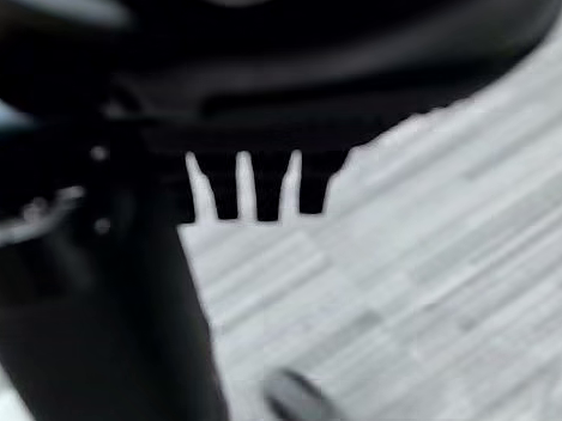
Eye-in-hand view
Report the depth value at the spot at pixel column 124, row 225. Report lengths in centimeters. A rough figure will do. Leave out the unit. 7
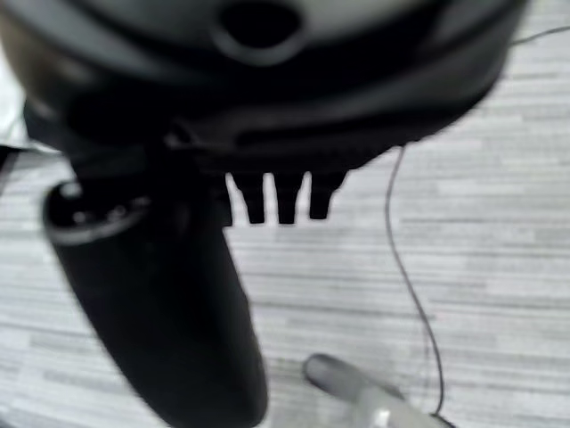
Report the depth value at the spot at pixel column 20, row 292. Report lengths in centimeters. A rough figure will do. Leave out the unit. 84
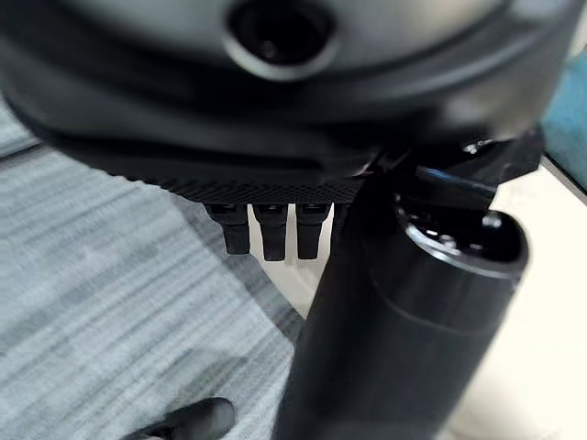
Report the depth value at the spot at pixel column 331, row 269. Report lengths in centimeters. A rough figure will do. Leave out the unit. 8
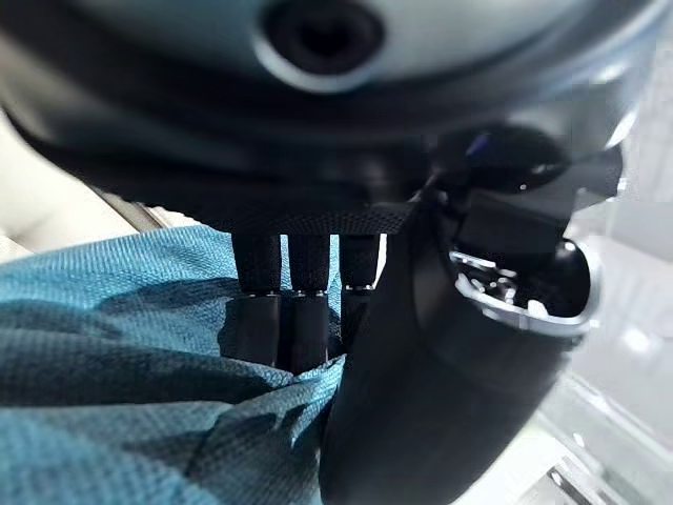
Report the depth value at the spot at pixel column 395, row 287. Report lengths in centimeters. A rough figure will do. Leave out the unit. 7
